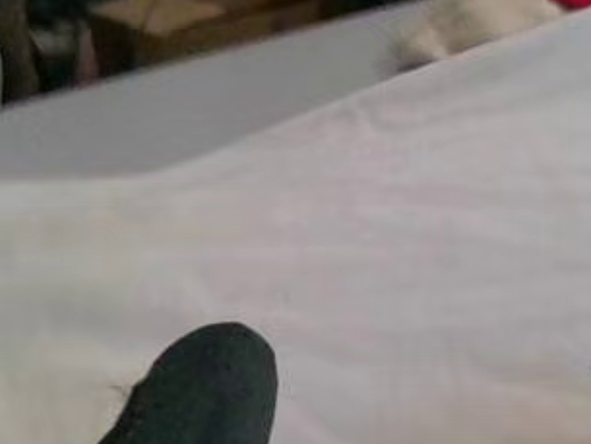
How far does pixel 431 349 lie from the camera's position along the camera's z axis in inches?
6.71

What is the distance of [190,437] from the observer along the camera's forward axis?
0.071 meters

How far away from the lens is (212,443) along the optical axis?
0.238 feet

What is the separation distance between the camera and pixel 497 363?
0.534 feet

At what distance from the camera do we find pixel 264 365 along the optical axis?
9.7 cm

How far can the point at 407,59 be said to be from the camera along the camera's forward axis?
666 millimetres

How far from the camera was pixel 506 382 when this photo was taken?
0.156 m

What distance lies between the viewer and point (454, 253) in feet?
0.701
